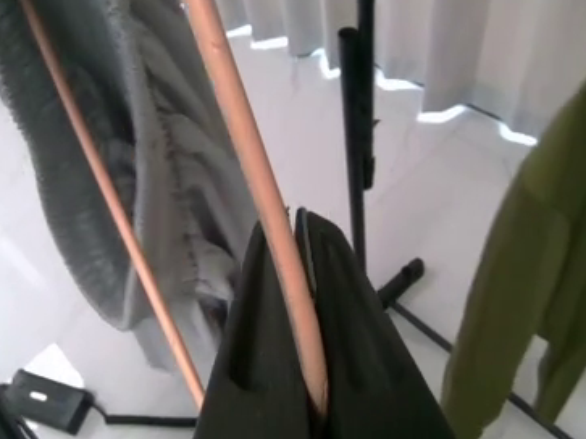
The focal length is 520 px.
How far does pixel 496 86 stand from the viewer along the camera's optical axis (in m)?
1.420

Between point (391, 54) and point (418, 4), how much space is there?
20.5 cm

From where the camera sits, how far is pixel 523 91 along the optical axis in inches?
53.25

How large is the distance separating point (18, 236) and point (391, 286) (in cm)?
106.8

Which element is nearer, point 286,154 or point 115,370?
point 115,370

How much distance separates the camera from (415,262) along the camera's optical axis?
1.248 m

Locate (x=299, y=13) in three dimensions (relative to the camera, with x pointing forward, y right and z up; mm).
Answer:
(1688, 16, 655)

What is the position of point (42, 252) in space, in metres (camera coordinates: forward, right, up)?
(1.425, -0.714, -0.093)

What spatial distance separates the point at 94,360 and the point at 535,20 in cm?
127.5

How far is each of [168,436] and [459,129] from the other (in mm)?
1112

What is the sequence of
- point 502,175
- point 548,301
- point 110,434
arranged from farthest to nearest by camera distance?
point 502,175
point 110,434
point 548,301

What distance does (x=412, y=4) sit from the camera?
1.407 meters

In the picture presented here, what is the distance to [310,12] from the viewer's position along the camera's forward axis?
167.3 centimetres

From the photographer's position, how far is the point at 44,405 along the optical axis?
43.15 inches

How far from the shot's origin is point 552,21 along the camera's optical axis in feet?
3.879

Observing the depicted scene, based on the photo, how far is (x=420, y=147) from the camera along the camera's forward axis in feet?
4.937

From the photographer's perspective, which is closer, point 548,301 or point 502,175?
point 548,301

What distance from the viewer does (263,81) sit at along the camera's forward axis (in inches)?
69.85

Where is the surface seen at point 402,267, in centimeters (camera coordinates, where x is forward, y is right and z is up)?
(128.9, 26.2, -11.6)

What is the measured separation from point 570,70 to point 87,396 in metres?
1.316

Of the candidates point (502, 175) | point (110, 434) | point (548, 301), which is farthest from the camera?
point (502, 175)

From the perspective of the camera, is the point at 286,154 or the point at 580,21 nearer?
the point at 580,21

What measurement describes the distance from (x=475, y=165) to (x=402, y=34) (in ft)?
1.381
